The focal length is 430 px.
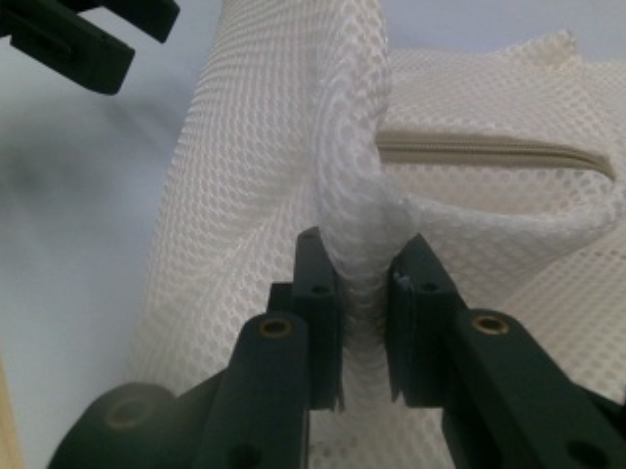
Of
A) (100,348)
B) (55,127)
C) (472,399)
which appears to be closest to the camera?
(472,399)

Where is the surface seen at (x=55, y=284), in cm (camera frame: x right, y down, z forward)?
(-12.3, 2.4, 20.4)

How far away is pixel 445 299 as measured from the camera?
7.3 cm

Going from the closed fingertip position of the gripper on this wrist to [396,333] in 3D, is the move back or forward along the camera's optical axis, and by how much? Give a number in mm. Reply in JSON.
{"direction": "back", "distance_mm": 30}

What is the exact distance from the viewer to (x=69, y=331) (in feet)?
0.614

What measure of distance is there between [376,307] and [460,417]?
0.028m

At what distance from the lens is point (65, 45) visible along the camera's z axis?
188 millimetres

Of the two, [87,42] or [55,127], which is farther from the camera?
[55,127]

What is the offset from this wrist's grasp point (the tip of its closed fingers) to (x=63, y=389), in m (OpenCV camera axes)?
(-0.110, 0.056, 0.057)

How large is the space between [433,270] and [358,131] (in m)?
0.031

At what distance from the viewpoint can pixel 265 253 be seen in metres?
0.119

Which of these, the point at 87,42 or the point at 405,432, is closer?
the point at 405,432

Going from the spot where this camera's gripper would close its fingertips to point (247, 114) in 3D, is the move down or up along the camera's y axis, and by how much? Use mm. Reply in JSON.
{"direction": "up", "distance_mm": 47}

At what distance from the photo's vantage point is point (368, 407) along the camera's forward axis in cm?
9.8

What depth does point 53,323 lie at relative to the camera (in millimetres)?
190

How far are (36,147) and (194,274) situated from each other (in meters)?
0.214

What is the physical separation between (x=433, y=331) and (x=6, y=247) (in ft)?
0.770

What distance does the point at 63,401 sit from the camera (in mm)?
166

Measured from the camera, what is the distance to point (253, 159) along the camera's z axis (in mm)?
135

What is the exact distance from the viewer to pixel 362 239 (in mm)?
84

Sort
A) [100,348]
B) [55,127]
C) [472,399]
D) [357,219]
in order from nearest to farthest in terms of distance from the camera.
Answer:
1. [472,399]
2. [357,219]
3. [100,348]
4. [55,127]

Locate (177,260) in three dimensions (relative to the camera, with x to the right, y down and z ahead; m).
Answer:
(-0.043, 0.008, 0.136)

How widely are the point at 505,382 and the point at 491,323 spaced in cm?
1.4

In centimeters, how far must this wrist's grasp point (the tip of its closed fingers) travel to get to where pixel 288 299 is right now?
3.2

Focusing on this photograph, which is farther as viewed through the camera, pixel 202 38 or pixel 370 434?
pixel 202 38

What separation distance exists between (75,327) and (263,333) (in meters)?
0.155

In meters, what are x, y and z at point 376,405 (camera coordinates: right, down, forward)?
(0.015, 0.040, 0.098)
